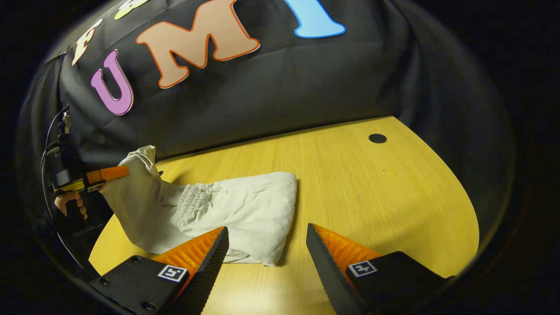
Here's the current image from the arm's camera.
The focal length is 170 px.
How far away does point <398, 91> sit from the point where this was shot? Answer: around 45.7 centimetres
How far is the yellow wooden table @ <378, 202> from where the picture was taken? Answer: around 26.9 centimetres
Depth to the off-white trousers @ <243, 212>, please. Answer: around 30.8 centimetres
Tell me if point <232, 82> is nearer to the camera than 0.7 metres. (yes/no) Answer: yes
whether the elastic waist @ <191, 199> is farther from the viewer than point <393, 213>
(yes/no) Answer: yes
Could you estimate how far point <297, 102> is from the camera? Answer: around 50.7 centimetres
